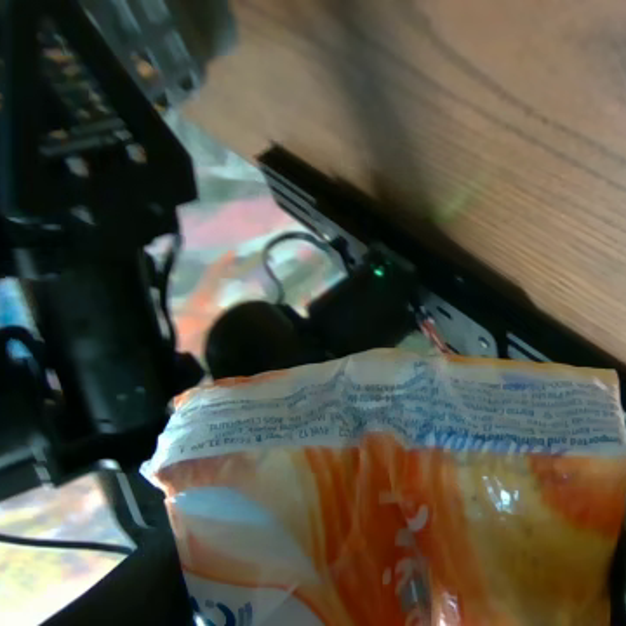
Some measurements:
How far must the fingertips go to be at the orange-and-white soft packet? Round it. About 3cm.
